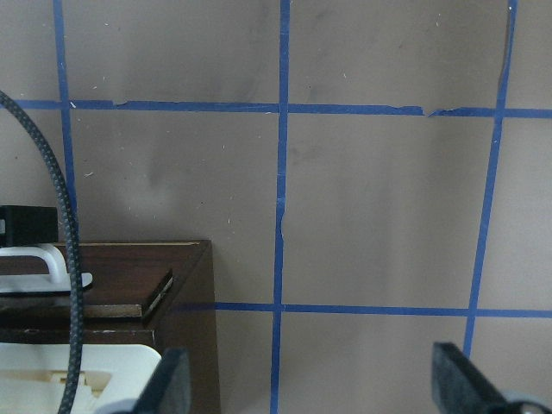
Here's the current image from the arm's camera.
- Work out how far point (348,335) is from the camera's viewpoint. (in cm)
= 50.0
- How far away does point (235,224) sit from the point where this was shot? (in cm)
= 47.2
- Need depth of point (435,329) from the camera. (in cm)
= 49.7
- Checking: how far is point (235,224) from point (428,177)? (in cm)
= 22.8
